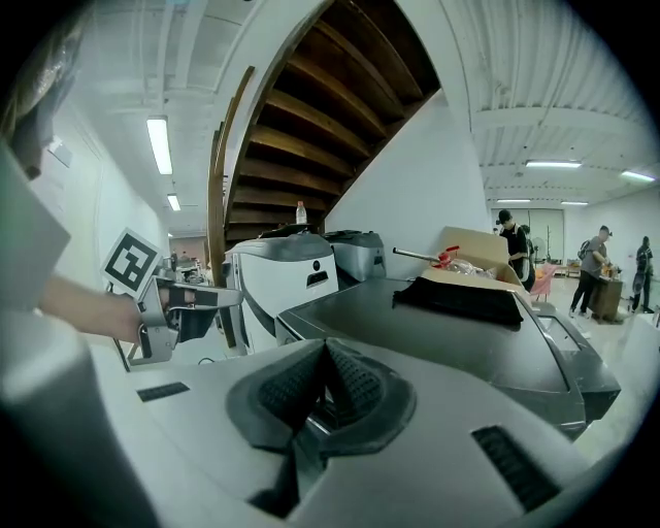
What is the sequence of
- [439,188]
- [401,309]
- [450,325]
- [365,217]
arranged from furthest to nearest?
[365,217] → [439,188] → [401,309] → [450,325]

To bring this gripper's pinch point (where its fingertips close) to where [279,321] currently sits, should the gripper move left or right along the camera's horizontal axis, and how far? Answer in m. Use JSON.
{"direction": "left", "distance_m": 0.117}

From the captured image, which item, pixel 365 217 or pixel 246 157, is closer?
pixel 246 157

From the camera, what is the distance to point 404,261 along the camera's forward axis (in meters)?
1.50

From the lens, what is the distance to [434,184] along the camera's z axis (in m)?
1.17

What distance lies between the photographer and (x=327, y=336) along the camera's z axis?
28.4 centimetres

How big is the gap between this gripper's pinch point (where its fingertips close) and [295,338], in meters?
0.23

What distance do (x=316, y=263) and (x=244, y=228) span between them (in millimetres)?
1267

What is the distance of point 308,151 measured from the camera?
1.16 metres

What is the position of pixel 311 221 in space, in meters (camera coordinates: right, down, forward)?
(-0.238, -0.546, 2.071)

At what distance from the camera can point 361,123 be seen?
1089mm

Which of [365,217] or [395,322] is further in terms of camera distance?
[365,217]

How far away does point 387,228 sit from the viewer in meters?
1.55

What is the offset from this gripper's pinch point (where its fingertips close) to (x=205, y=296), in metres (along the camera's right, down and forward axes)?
(-0.158, -0.006, 0.067)

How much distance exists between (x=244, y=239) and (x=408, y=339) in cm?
182.7

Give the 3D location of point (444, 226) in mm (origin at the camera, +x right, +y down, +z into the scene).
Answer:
(1034, -314, 1194)

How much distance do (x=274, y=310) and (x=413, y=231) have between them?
1383mm

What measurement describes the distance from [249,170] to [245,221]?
57.7cm

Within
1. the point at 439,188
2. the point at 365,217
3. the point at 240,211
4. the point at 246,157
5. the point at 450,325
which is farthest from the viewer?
the point at 365,217

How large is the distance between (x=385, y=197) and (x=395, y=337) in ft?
5.06

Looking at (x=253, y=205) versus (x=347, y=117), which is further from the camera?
(x=253, y=205)

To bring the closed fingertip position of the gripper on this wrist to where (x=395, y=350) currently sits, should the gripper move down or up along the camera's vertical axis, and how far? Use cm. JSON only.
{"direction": "down", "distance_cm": 9.5}

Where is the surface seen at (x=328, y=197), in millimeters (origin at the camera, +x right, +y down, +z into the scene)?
(-13, -805, 1881)

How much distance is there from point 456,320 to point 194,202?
5.39m

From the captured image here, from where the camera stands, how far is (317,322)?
0.35m

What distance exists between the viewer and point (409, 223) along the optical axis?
1.40 m

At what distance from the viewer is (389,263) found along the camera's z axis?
1.61 m
